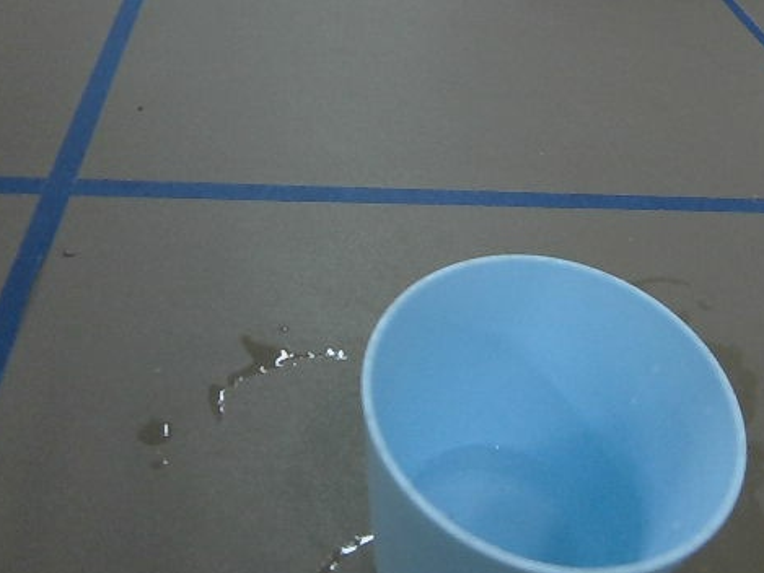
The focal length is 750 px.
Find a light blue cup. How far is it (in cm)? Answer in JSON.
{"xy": [554, 332], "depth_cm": 18.6}
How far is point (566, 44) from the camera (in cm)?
45.6
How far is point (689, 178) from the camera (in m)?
0.369
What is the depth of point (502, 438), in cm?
21.1
